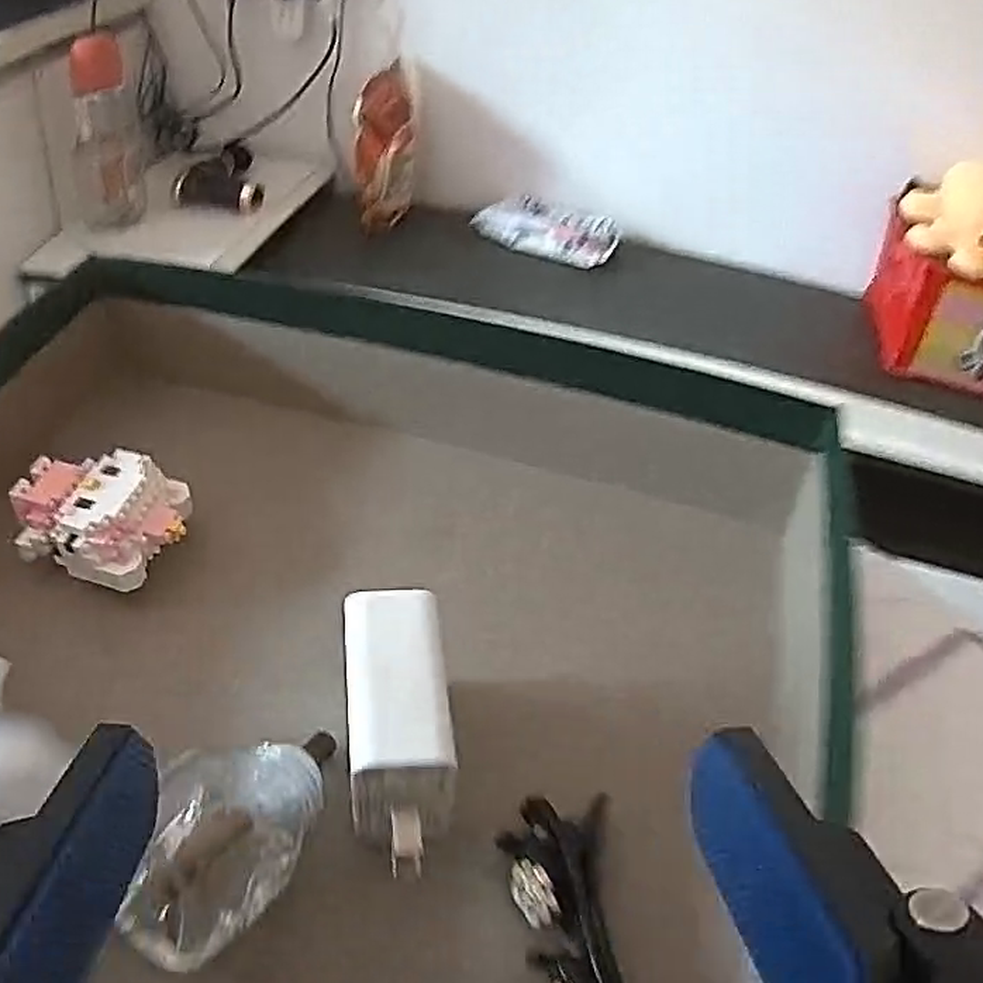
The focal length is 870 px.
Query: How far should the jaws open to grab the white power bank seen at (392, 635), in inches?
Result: Roughly 0.9 inches.
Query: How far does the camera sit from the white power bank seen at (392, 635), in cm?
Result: The camera is 20.5 centimetres from the white power bank seen at (392, 635).
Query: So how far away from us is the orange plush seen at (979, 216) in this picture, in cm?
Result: Its depth is about 81.7 centimetres.
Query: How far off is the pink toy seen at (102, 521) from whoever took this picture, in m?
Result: Looks like 0.247 metres.
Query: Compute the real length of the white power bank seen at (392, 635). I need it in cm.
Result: 6.7 centimetres end to end.
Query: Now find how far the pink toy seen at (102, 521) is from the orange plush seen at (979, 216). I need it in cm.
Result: Straight line: 100.5 centimetres.
